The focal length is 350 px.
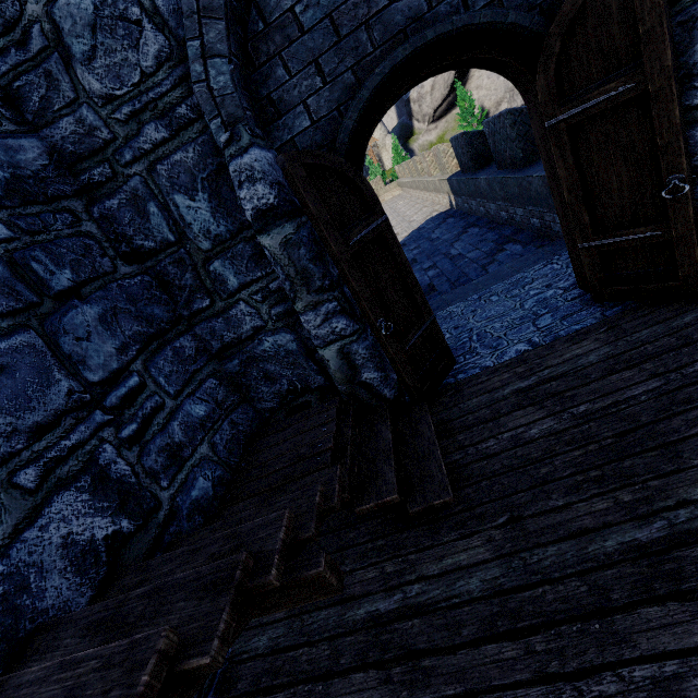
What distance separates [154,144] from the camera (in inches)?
113

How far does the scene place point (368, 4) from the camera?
273cm

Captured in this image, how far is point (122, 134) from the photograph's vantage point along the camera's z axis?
284 centimetres

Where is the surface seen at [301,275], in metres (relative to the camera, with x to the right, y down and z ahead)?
(-0.41, -0.64, 3.02)

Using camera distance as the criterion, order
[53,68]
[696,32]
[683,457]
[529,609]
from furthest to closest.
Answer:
1. [53,68]
2. [696,32]
3. [683,457]
4. [529,609]

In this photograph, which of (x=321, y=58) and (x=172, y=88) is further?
(x=321, y=58)

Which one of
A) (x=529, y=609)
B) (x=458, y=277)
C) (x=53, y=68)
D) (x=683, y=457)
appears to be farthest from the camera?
(x=458, y=277)

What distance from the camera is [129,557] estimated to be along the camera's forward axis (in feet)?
6.91

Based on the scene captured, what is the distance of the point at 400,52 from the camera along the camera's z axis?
275 centimetres

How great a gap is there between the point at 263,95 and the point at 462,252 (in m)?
5.45

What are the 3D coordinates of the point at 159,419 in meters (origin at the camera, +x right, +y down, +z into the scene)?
(-1.49, 0.55, 2.75)

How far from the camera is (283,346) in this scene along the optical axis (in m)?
3.60

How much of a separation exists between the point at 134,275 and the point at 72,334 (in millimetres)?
886

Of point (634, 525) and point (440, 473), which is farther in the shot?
point (440, 473)

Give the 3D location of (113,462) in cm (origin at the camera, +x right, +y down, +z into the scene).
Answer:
(-153, 74, 228)

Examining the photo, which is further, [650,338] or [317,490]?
[650,338]

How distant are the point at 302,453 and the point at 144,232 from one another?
240 centimetres

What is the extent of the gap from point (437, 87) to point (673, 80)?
6515 cm

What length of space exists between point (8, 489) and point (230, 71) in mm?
2974

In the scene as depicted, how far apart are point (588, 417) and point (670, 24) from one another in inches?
103

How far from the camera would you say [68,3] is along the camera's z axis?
250 cm

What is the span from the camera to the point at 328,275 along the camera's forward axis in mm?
3082

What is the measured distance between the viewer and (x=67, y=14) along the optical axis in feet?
8.29
